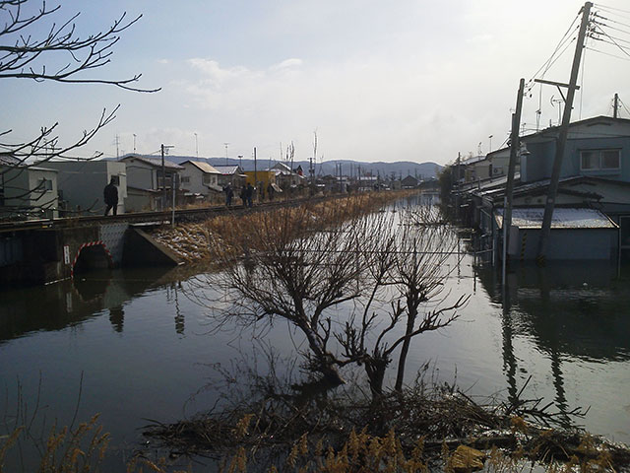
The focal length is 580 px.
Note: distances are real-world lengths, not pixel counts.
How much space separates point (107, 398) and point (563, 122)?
67.6 feet

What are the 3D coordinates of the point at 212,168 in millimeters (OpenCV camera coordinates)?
(-12834, -8413, 72750)

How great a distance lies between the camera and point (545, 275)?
24.4m

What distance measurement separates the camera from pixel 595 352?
13.9 meters

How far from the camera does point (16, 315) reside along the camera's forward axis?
19.0m

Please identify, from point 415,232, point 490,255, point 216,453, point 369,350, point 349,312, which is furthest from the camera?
point 490,255

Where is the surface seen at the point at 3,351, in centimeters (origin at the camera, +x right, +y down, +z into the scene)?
(-804, 296, 1505)

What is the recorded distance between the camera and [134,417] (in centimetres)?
1034

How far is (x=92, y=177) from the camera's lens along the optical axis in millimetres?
42594

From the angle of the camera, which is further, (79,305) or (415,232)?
(79,305)

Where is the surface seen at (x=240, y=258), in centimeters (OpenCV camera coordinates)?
(-146, 43, 1143)

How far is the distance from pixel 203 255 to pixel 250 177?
49.7 metres

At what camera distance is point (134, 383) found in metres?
12.1

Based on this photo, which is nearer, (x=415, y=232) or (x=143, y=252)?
(x=415, y=232)

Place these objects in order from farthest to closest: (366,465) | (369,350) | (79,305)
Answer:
1. (79,305)
2. (369,350)
3. (366,465)

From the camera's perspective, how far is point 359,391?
11.2m

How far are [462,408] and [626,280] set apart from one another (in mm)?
17705

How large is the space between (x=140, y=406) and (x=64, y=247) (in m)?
16.0

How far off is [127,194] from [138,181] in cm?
757

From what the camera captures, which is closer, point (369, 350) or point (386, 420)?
point (386, 420)

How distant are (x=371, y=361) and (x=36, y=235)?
1876 centimetres

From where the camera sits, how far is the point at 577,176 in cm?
3108

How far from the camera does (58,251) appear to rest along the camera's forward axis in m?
24.5
